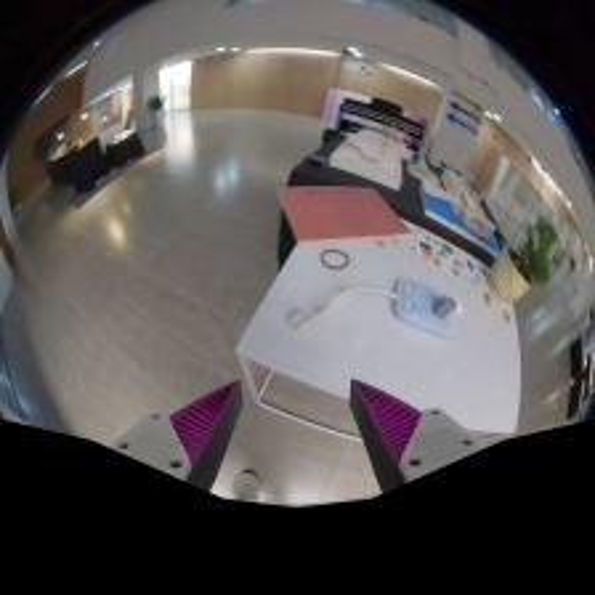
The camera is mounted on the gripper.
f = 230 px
Operator: At which pixel can you see a white table, and how far away, in cm? Not visible? Then just say "not visible".
Robot: (x=306, y=333), 43.6 cm
Operator: In this picture, how far from the camera is the spot at (x=150, y=306) in cm?
Robot: 127.8
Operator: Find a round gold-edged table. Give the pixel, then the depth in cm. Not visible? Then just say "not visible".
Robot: not visible
Operator: Say the depth of the spot at (x=495, y=298). Measure in cm.
Robot: 58.9
